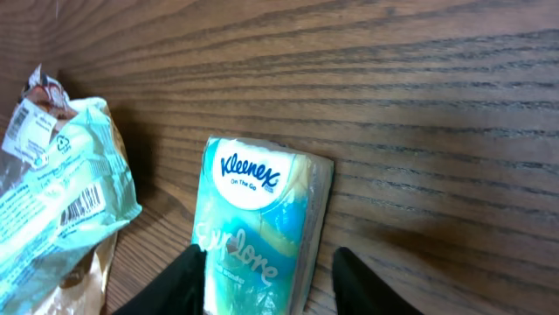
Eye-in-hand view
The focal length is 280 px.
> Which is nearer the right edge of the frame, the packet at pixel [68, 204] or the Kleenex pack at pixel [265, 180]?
The Kleenex pack.
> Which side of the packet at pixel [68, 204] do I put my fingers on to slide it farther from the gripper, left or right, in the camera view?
Right.
